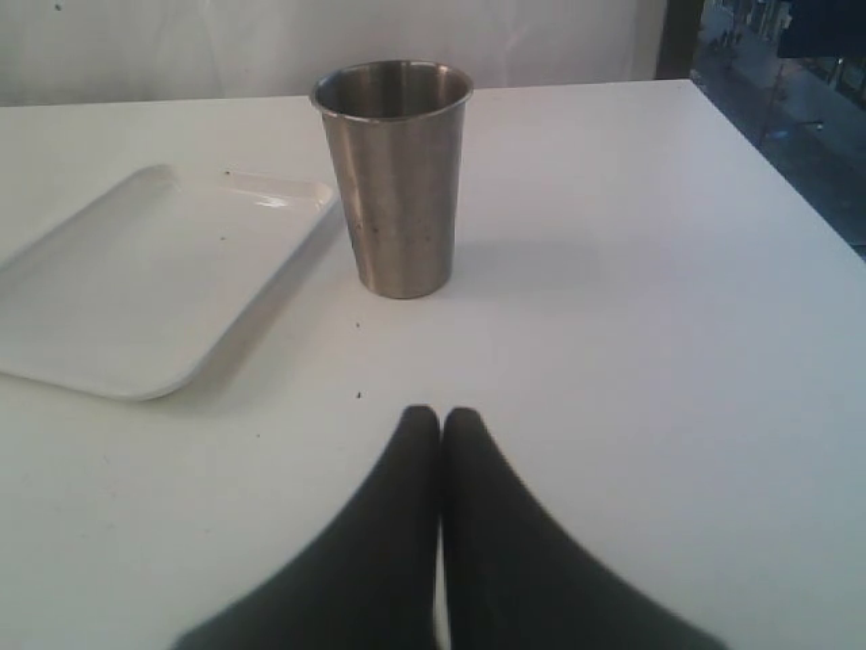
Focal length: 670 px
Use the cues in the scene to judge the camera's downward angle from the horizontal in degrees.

38°

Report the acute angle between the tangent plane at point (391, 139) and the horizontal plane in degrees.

79°

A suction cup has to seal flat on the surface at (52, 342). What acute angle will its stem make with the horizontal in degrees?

89°

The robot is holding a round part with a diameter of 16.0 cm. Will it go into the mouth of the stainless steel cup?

No

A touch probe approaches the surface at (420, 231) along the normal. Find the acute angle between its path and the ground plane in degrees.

10°

